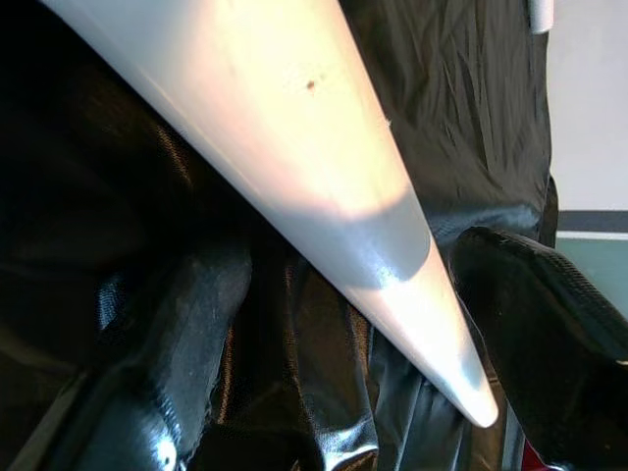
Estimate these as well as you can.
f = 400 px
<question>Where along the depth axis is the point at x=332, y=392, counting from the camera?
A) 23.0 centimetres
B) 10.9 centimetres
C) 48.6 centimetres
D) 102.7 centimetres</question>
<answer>B</answer>
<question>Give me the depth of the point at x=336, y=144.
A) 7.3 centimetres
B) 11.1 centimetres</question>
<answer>A</answer>
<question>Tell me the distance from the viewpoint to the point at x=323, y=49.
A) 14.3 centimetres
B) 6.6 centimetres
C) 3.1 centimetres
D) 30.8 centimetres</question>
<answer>B</answer>
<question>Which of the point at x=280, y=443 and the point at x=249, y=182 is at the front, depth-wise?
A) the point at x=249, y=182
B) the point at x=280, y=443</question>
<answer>A</answer>
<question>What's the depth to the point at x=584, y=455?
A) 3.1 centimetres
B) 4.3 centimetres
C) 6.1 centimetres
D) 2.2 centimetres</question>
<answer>C</answer>
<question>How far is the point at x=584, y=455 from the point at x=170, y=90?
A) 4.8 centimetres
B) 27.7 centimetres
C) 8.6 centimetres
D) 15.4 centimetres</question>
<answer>C</answer>
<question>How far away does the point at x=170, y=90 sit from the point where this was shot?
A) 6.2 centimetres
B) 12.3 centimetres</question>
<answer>A</answer>
